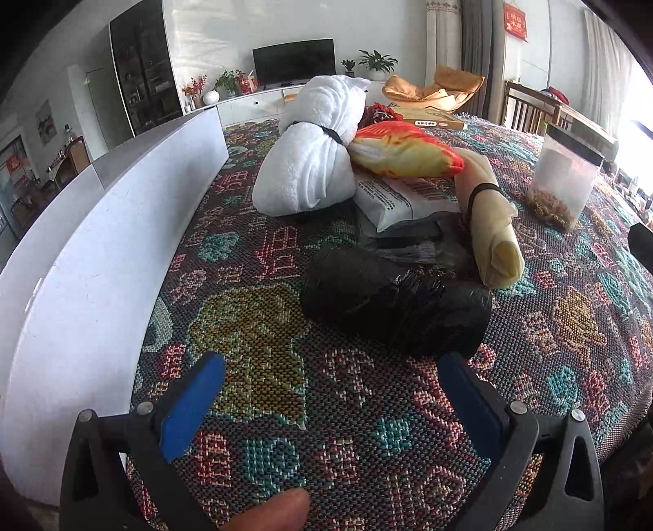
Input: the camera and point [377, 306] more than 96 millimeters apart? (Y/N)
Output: Y
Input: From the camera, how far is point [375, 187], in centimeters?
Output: 19.4
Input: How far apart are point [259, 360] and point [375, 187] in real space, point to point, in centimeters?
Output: 15.6
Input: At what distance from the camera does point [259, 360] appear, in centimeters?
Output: 14.5
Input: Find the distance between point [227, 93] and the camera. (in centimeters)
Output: 204.8
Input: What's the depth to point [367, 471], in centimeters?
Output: 10.0
